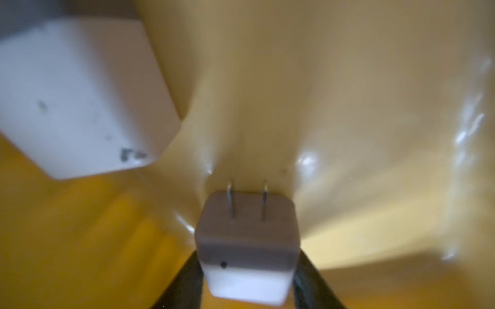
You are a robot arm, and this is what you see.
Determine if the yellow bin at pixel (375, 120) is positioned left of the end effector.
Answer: No
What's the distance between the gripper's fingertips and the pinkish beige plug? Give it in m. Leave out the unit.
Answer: 0.031
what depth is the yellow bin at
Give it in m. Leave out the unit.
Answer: 0.062
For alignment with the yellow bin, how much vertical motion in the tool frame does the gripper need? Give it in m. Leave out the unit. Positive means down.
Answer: -0.071
